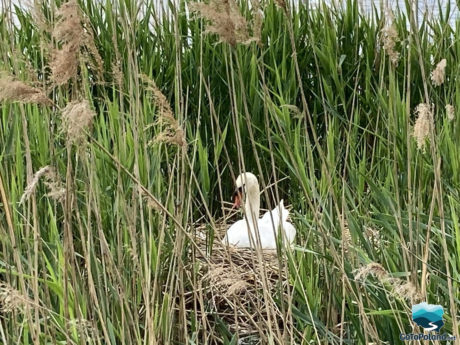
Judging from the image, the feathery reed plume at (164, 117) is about 1 foot long.
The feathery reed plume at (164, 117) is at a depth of 12 feet.
